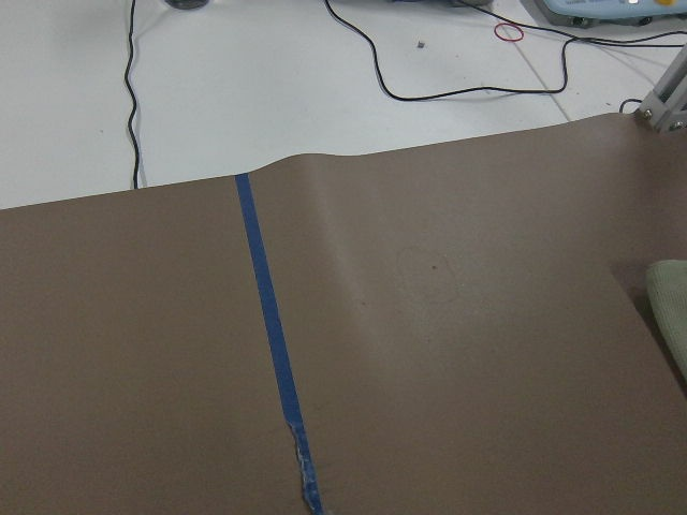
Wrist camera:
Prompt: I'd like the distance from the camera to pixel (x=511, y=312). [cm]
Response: 34.5

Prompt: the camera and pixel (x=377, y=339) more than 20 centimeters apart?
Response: Yes

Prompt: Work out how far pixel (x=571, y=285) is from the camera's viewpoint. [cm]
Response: 36.0

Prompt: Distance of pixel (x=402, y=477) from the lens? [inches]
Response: 11.2

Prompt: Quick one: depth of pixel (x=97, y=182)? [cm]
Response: 50.9

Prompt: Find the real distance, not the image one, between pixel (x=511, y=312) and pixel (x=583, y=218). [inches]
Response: 4.4

